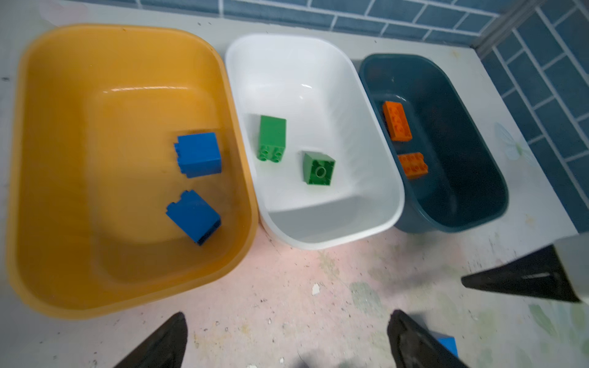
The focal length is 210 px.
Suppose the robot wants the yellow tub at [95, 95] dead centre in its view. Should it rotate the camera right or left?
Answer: left
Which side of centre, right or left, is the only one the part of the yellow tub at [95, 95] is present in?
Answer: left
